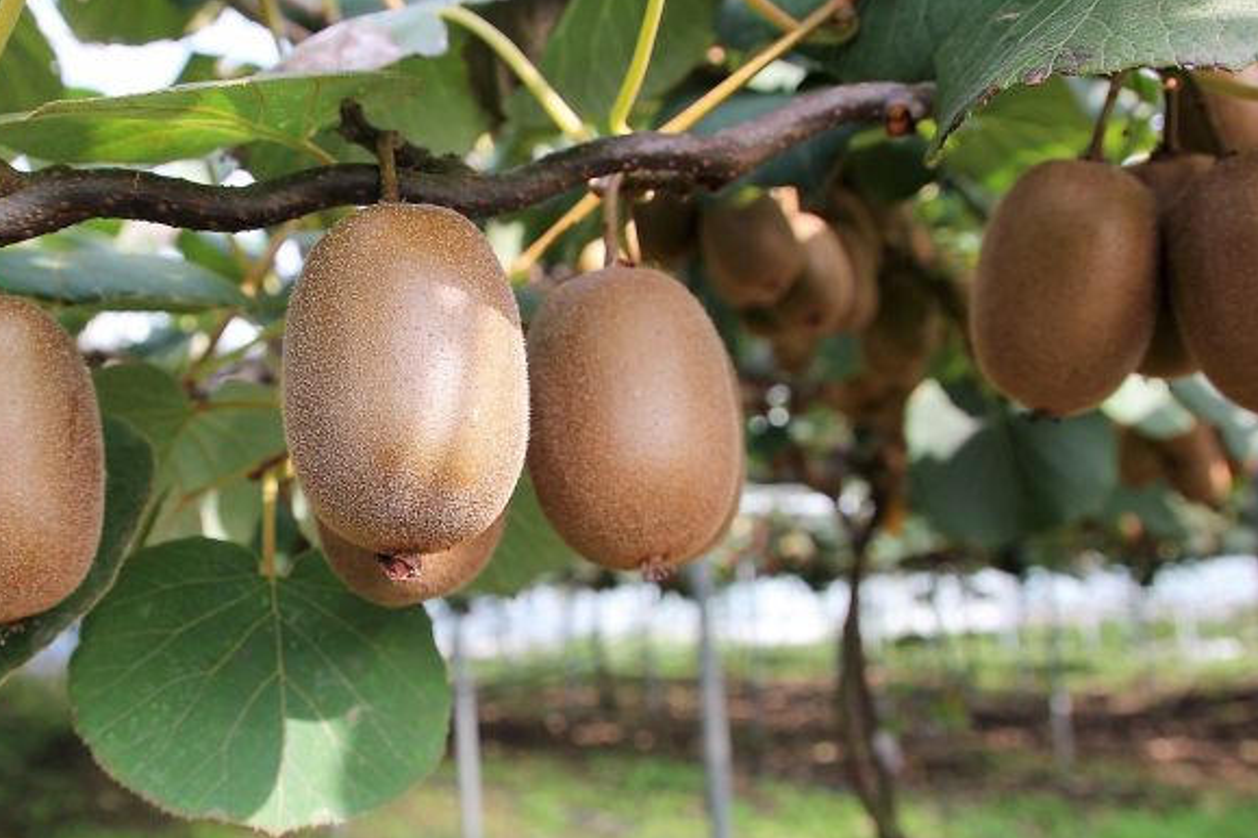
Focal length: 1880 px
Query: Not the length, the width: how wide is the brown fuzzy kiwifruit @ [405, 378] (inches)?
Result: 1.9 inches
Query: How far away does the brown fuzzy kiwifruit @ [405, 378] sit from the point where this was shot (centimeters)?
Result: 35.9 centimeters
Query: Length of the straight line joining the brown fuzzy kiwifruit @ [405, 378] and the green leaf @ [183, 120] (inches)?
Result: 3.6 inches
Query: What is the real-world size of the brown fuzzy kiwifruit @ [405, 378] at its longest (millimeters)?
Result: 67 millimeters
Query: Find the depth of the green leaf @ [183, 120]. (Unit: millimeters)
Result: 412 millimeters
